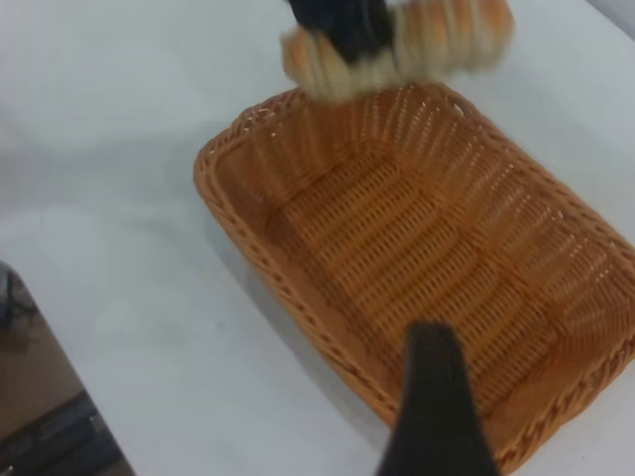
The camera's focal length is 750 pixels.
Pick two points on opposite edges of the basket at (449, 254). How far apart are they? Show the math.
Real size ≈ 29.5 cm
Edge pixels: (272, 98), (583, 409)
Size in pixels = √((583 - 272)² + (409 - 98)²) = 440 px
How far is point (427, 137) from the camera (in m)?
0.59
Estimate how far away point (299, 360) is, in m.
0.55
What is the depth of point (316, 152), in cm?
60.3
